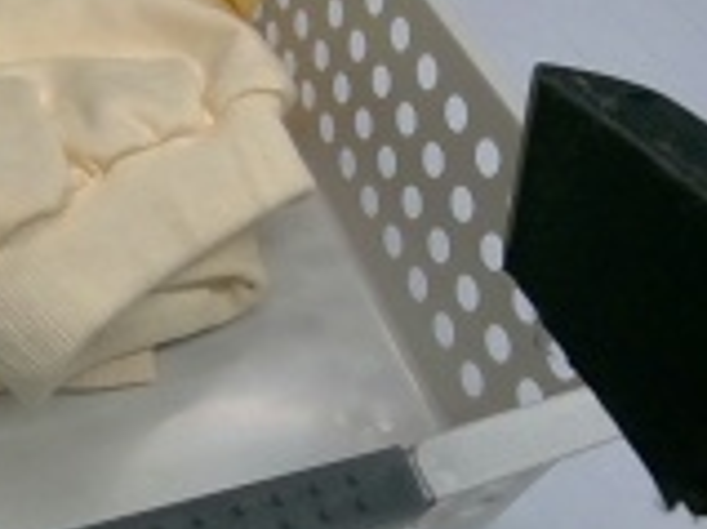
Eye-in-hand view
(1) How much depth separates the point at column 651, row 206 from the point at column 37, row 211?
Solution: Roughly 4.1 inches.
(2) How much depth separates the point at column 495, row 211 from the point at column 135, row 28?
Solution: Roughly 1.6 inches.
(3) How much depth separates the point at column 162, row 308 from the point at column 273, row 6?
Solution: Roughly 2.9 inches.
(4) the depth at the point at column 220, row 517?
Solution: Roughly 5.6 inches.
